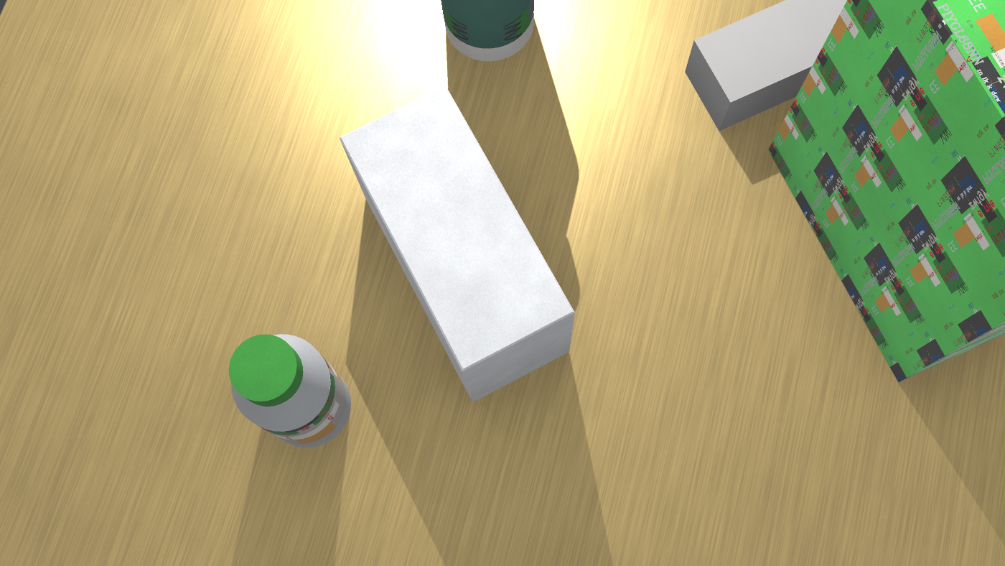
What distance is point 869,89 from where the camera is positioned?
1.466 feet

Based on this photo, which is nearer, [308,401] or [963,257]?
[963,257]

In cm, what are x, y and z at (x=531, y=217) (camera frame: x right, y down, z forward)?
(1.6, -3.6, 57.6)

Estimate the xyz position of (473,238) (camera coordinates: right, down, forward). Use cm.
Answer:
(-1.4, -2.1, 48.6)

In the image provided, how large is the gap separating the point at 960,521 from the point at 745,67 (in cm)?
25.7

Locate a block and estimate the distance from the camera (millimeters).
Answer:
[759, 58], 559 millimeters

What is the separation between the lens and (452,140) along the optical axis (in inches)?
19.70

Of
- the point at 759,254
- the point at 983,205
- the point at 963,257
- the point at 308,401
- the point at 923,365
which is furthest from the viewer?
the point at 759,254

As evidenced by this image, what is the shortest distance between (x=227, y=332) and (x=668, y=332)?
9.32 inches

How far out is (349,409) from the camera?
547 mm

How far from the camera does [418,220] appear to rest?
48.9 centimetres

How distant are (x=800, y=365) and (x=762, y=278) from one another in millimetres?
51

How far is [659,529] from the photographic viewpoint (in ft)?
1.727

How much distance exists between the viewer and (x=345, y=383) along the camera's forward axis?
1.804 feet

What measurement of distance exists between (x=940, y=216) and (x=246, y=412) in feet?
1.033

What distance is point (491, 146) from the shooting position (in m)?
0.588

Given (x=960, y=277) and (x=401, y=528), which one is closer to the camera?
(x=960, y=277)

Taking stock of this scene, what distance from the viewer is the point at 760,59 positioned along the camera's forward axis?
0.559 metres

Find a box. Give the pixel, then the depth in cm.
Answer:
(461, 243), 48.5 cm
